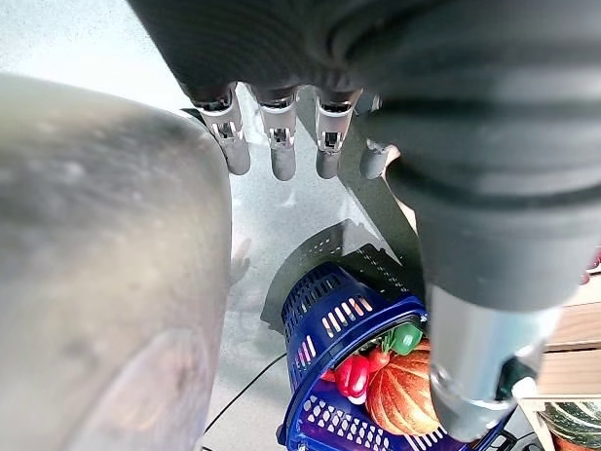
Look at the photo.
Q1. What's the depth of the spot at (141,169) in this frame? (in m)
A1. The distance from the camera to the spot at (141,169) is 0.101 m.

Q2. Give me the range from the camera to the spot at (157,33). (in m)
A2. In camera coordinates, the spot at (157,33) has a depth of 0.072 m.

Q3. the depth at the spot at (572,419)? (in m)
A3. The distance between the lens and the spot at (572,419) is 0.447 m.

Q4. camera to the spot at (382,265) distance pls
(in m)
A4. The camera sees the spot at (382,265) at a depth of 0.806 m.

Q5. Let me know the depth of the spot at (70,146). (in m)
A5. Seen from the camera, the spot at (70,146) lies at a depth of 0.099 m.

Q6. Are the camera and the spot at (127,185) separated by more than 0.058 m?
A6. yep

